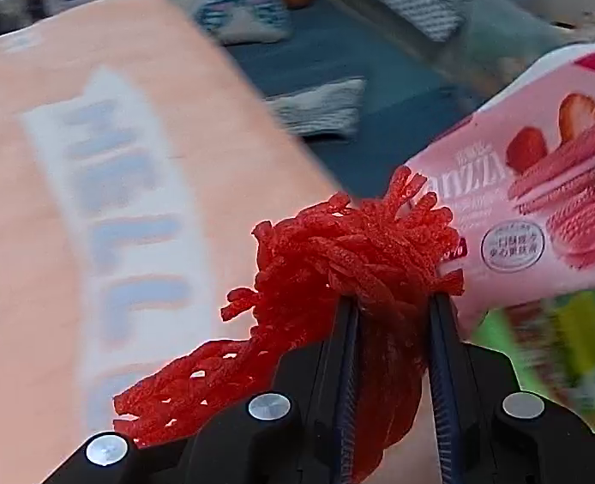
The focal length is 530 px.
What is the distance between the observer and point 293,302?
5.04 inches

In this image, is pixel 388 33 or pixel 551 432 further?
pixel 388 33

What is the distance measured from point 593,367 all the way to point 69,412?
377 millimetres

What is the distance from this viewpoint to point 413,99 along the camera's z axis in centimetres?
90.7

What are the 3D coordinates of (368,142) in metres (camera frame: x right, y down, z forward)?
(0.111, -0.156, 0.817)

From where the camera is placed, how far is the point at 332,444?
0.078 metres

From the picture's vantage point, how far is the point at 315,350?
4.04 inches

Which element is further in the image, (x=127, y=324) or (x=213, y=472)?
(x=127, y=324)

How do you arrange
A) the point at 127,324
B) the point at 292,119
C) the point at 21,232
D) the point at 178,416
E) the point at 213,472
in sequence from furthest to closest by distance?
the point at 292,119, the point at 21,232, the point at 127,324, the point at 178,416, the point at 213,472

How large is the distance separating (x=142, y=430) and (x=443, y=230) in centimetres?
9.1

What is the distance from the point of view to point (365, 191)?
2.456 feet

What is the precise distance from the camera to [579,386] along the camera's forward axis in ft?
1.210

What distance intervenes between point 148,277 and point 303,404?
0.687ft

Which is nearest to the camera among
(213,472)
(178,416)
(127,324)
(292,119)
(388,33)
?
(213,472)

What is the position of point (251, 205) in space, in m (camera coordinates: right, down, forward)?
(-0.027, -0.021, 0.315)

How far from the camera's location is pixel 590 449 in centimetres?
6.6

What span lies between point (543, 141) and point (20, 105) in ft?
1.240

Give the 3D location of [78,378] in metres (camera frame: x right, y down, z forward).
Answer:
(-0.109, 0.069, 0.238)

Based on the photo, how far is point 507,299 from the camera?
0.144 metres

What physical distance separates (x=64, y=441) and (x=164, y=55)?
0.315 meters

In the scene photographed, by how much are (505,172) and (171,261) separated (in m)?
0.196

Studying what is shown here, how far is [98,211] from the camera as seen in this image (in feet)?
1.008

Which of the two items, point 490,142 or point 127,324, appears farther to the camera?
point 127,324
